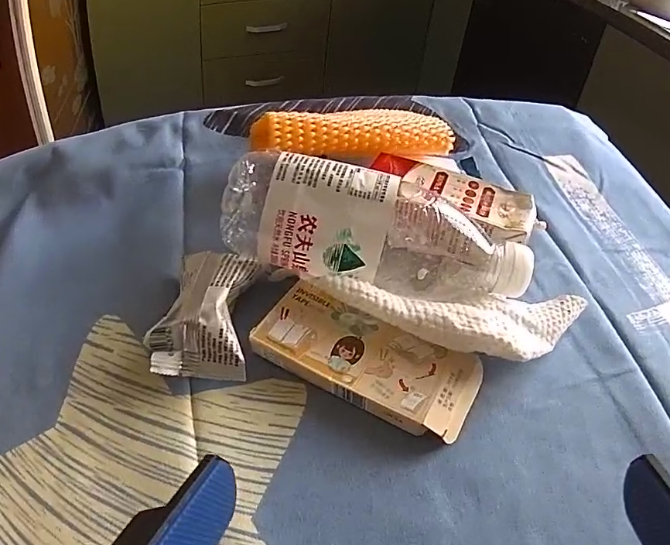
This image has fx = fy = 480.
Say whether the spot at pixel (518,455) sits closer to the lens than the spot at pixel (434,181) does. Answer yes or no. Yes
Tell me how far into the scene the spot at pixel (593,129) sits, measured from the camera. 44.7 centimeters
Is the spot at pixel (169,24) farther from the camera than the spot at pixel (384,385), or is it the other way around? The spot at pixel (169,24)
Tell which is farther away: the spot at pixel (651,310) or the spot at pixel (476,412). The spot at pixel (651,310)
